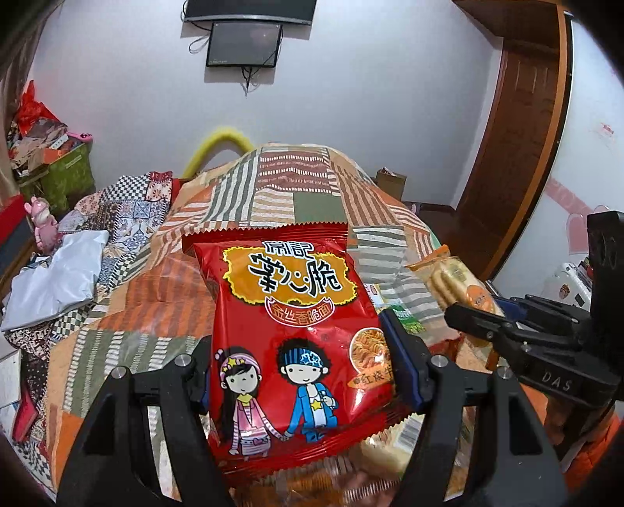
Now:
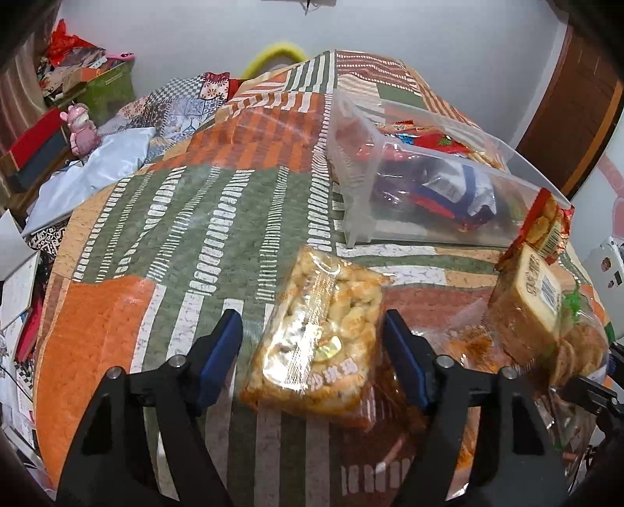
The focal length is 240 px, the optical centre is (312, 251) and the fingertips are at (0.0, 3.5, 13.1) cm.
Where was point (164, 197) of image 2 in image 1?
[113, 360]
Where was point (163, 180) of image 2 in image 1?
[110, 343]
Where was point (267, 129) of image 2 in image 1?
[185, 278]
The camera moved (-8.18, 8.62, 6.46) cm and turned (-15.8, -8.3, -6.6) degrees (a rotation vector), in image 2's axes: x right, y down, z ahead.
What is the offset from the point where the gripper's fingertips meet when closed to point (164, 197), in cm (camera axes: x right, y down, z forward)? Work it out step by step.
In image 1: (113, 360)
Lens distortion: too large to triangulate
Estimated depth ≈ 16.8 cm
Right of the camera ≈ -12.3 cm
Down from the camera ≈ -4.5 cm
Offset = (right, down, depth) - fingertips = (-12.3, -4.5, 16.8) - (0.0, 3.5, 13.1) = (-12.3, -8.0, 3.7) cm
Between the fingers? no
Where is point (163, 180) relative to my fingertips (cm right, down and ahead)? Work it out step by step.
In image 1: (110, 343)
Lens distortion: too large to triangulate
Estimated depth ≈ 18.1 cm
Right of the camera ≈ -13.6 cm
Down from the camera ≈ -6.5 cm
Offset = (right, down, depth) - fingertips = (-13.6, -6.5, 18.1) - (0.0, 3.5, 13.1) = (-13.6, -10.0, 5.0) cm
Between the fingers? no
